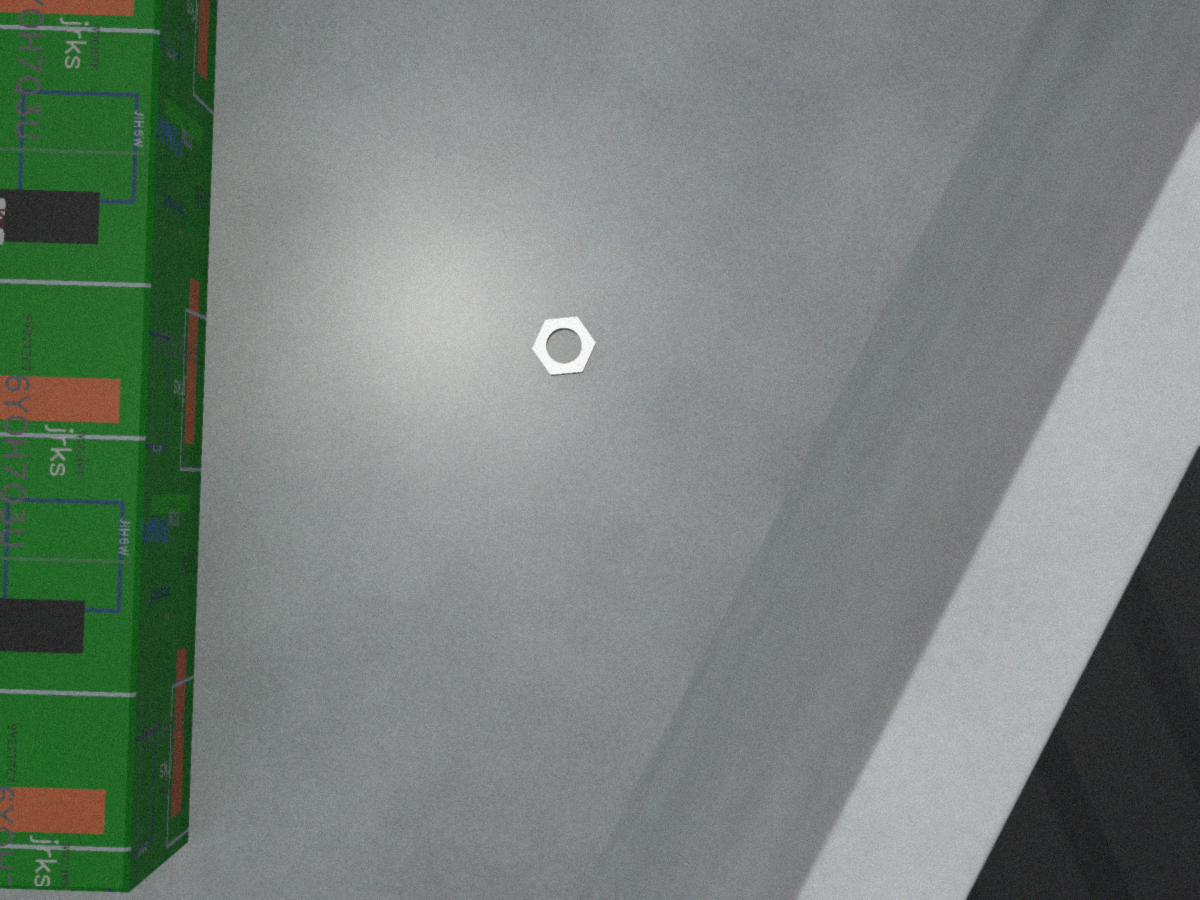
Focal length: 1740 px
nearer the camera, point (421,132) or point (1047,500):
point (1047,500)
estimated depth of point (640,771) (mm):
309
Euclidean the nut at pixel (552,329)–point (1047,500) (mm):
171
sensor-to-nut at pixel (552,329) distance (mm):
306
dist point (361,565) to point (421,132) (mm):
78
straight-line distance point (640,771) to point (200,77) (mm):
144
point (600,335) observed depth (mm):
311
